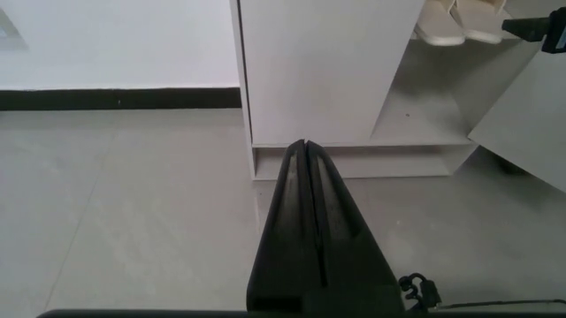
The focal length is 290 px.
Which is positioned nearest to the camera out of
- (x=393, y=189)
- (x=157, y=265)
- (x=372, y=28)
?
(x=372, y=28)

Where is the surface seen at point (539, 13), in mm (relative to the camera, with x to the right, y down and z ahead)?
(397, -226, 425)

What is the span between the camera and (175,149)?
70.0 centimetres

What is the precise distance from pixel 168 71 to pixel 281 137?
1.195 feet

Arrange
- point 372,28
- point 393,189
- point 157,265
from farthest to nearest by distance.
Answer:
point 393,189 > point 157,265 > point 372,28

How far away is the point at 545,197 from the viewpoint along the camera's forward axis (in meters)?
0.648

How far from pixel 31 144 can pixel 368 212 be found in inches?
32.43

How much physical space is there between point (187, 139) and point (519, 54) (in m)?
0.682

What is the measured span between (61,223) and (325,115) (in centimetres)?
57.9

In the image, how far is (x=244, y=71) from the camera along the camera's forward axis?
16.20 inches

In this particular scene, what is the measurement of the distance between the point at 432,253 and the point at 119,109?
82.5cm

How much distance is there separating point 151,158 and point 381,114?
53.5 centimetres

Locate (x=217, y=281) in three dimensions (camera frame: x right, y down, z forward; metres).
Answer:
(-0.113, 0.221, 0.530)

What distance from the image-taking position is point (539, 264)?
0.563 meters

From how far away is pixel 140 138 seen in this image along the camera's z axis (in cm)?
71.8

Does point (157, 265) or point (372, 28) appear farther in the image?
point (157, 265)

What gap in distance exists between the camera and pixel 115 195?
628mm

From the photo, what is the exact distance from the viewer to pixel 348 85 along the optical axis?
445 millimetres

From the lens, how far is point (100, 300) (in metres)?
0.506

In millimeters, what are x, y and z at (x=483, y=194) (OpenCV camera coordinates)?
(473, 74, 649)

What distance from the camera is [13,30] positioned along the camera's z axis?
60.1 centimetres

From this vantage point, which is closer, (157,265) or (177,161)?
(157,265)
